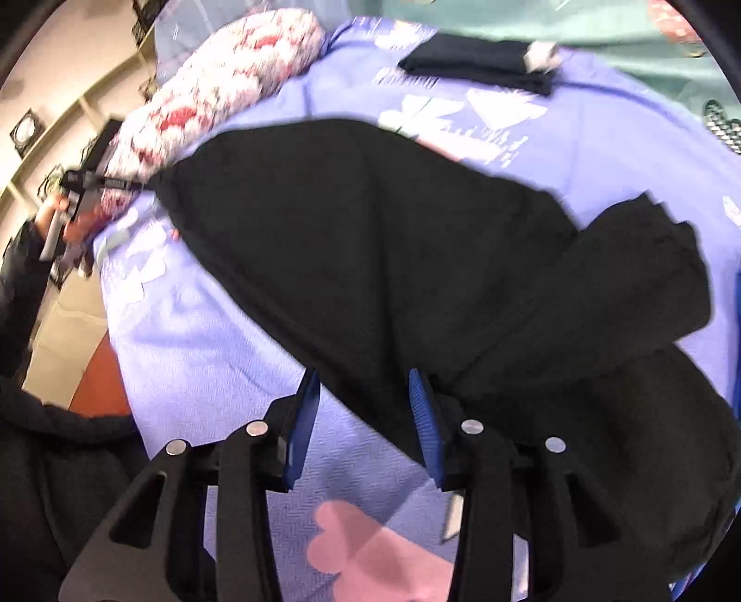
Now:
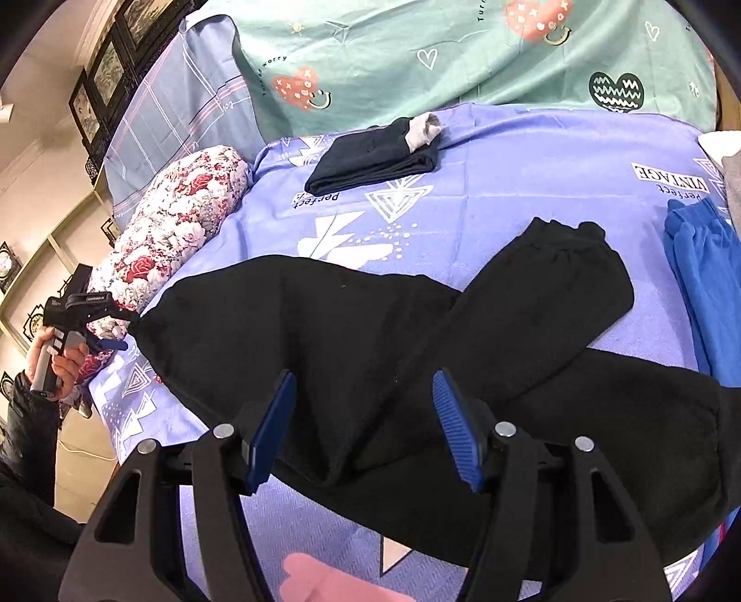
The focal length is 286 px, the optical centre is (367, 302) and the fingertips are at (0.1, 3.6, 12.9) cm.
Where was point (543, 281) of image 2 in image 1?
[652, 257]
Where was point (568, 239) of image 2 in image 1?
[673, 229]
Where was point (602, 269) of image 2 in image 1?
[697, 275]
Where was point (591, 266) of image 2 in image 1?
[688, 267]
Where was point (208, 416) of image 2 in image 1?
[235, 286]
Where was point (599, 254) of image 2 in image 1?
[694, 259]
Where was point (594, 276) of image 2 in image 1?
[689, 278]
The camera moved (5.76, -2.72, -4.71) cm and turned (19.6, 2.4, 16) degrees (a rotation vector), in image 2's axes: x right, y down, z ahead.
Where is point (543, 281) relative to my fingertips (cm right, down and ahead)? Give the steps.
In image 1: (652, 257)
Lens distortion: too large to triangulate
Depth ~ 20.2 cm
Right of the camera ~ 14.4 cm
Down from the camera ~ -1.7 cm
Offset = (right, down, depth) - fingertips = (14.4, -1.7, 20.2) - (0.1, 3.6, 12.9) = (14.3, -5.3, 7.3) cm
Would the fingertips close on that exact spot? no
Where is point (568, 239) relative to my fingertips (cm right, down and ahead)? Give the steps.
In image 1: (673, 229)
Lens distortion: too large to triangulate
Depth ~ 21.3 cm
Right of the camera ~ 18.7 cm
Down from the camera ~ -5.9 cm
Offset = (right, down, depth) - fingertips = (18.7, -5.9, 21.3) - (0.1, 3.6, 12.9) = (18.6, -9.5, 8.4) cm
Would the fingertips close on that exact spot? no
